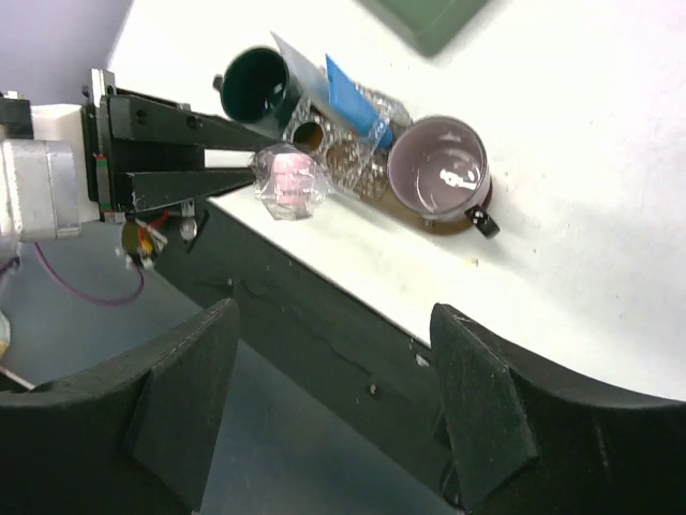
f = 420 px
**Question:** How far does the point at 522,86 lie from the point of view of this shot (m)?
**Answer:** 0.456 m

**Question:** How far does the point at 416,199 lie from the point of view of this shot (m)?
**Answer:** 0.444 m

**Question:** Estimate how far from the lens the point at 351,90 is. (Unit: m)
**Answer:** 0.367 m

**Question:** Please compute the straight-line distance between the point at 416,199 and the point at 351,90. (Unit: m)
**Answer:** 0.134 m

